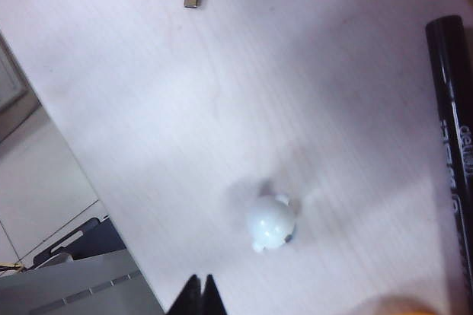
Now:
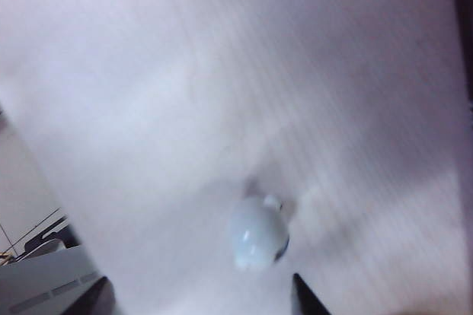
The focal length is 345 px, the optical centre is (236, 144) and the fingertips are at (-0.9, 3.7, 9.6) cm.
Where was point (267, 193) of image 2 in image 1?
[277, 193]
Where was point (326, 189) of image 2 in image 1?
[325, 191]
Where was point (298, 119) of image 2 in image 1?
[303, 135]
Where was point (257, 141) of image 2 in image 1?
[269, 152]
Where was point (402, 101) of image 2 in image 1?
[387, 120]
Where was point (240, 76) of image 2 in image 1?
[255, 99]
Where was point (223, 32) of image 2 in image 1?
[242, 63]
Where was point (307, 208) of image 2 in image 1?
[310, 206]
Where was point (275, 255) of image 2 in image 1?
[285, 240]
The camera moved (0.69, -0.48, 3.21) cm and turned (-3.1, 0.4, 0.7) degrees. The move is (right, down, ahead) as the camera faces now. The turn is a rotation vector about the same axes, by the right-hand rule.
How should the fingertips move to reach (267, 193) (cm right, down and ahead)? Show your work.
Same point in image 1: (277, 193)
Lens distortion: small
Without the rotation = (277, 193) rotated by (3.1, -0.4, -0.7) degrees = (275, 174)
Disparity in y = 174 - 193 = -19 px
Pixels from centre = 174 - 144 = 30 px
Depth = (focal length × move down - pixels from centre × move ahead) / disparity = (345 × (-0.48) - 30 × 3.21) / (-19) = (-165.6 - 96.3) / (-19) = -261.9 / (-19) = 13.8 cm
Right of the camera = (x - centre x) × depth / focal length = (267 - 236) × 13.8 / 345 = 1.2 cm
Down from the camera = (y - centre y) × depth / focal length = (193 - 144) × 13.8 / 345 = 2.0 cm
From the fingertips = (right, down, depth) - fingertips = (1.2, 2.0, 13.8) - (-0.9, 3.7, 9.6) = (2.1, -1.7, 4.2) cm
Between the fingers? no
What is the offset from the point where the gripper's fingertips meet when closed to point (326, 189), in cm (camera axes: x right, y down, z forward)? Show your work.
Same point in image 1: (325, 191)
Lens distortion: small
Without the rotation = (325, 191) rotated by (3.1, -0.4, -0.7) degrees = (322, 171)
Disparity in y = 171 - 189 = -18 px
Pixels from centre = 171 - 144 = 27 px
Depth = (focal length × move down - pixels from centre × move ahead) / disparity = (345 × (-0.48) - 27 × 3.21) / (-18) = (-165.6 - 86.67) / (-18) = -252.27 / (-18) = 14.0 cm
Right of the camera = (x - centre x) × depth / focal length = (326 - 236) × 14.0 / 345 = 3.7 cm
Down from the camera = (y - centre y) × depth / focal length = (189 - 144) × 14.0 / 345 = 1.8 cm
From the fingertips = (right, down, depth) - fingertips = (3.7, 1.8, 14.0) - (-0.9, 3.7, 9.6) = (4.6, -1.9, 4.4) cm
Between the fingers? no
